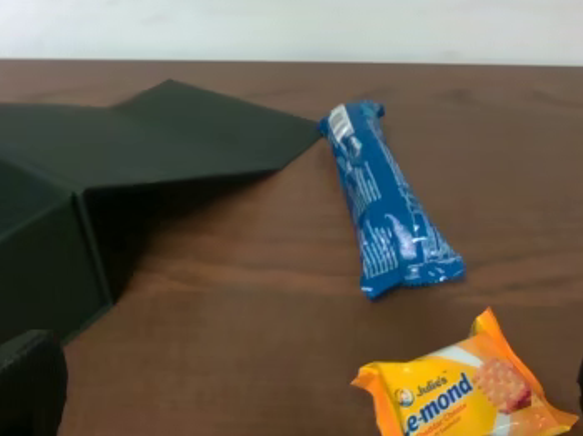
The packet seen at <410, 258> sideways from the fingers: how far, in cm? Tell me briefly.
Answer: Estimate: 5 centimetres right.
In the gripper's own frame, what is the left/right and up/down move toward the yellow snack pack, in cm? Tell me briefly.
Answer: 6 centimetres right and 12 centimetres down, roughly.
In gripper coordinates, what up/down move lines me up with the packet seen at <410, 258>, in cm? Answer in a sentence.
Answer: Go 10 centimetres down.
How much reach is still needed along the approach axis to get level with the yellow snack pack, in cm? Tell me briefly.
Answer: 10 centimetres ahead.
